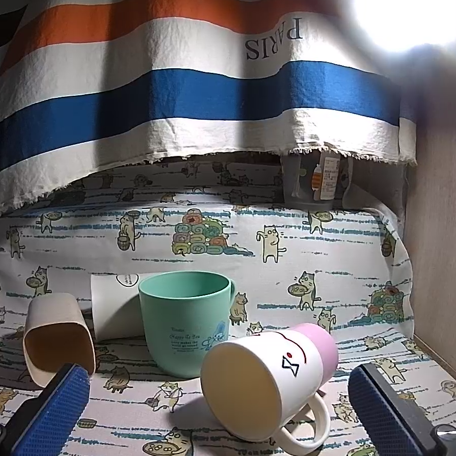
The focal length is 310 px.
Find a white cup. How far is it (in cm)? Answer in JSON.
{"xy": [258, 380], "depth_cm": 19.9}
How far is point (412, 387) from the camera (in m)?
0.266
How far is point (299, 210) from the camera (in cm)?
42.0
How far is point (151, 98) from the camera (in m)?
0.313
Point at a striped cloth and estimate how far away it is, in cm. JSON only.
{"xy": [17, 65], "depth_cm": 26.2}
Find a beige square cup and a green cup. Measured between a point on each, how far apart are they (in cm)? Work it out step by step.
Beige square cup: at (56, 334), depth ≈ 31.7 cm
Green cup: at (184, 306), depth ≈ 26.4 cm
Gap across the image ≈ 16.0 cm
Depth gap = 31.7 - 26.4 = 5.3 cm
Straight-line distance = √(gap across the image² + depth gap²) = √(16.0² + 5.3²) = 16.9 cm
